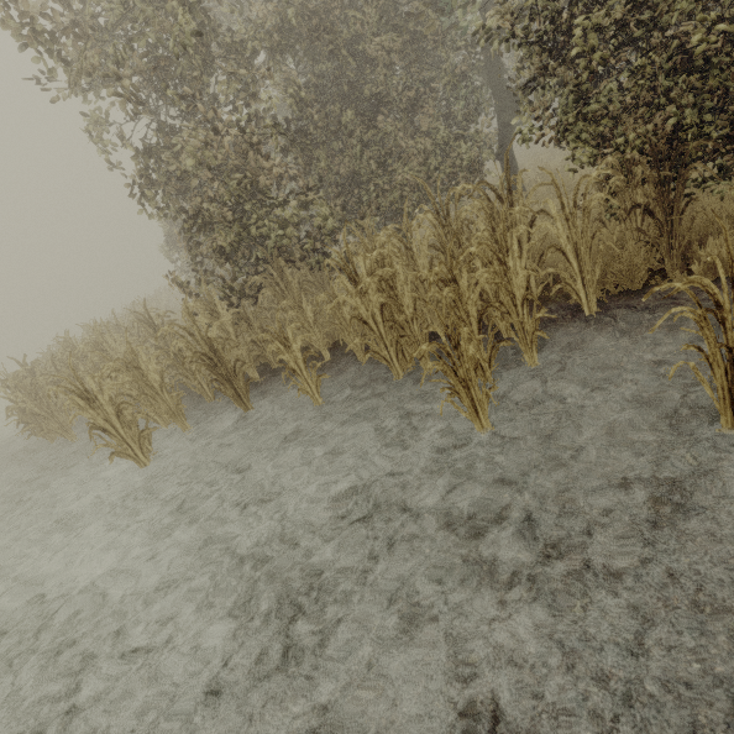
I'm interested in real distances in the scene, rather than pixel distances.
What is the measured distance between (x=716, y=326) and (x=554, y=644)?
10.5ft

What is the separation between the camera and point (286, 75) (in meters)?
8.25

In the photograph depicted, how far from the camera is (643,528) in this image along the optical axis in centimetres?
231

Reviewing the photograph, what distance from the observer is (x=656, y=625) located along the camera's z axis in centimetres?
190

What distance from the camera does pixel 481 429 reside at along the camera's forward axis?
356cm

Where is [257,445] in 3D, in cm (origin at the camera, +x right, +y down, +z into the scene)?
(-143, 103, 523)

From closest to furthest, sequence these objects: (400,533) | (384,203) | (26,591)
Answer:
(400,533) → (26,591) → (384,203)

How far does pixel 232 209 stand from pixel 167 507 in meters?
5.19

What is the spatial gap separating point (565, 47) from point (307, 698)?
7020 millimetres

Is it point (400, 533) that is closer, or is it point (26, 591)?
point (400, 533)

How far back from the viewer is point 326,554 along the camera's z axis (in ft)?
10.4

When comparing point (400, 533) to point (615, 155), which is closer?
point (400, 533)

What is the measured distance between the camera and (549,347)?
4.35 metres

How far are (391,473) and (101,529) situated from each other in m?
3.92

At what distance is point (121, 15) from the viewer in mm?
5404

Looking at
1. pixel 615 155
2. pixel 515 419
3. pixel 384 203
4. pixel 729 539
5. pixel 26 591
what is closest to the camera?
pixel 729 539

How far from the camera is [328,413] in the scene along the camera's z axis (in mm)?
5185

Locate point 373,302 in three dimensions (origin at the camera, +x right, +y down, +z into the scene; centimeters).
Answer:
(8, -77, 469)

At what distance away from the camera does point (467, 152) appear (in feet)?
28.7

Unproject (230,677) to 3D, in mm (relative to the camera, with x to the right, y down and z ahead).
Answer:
(-889, 2023, 2614)

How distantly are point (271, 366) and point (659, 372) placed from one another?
611 cm

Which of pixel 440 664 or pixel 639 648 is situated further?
pixel 440 664

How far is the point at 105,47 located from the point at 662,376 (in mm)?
9726
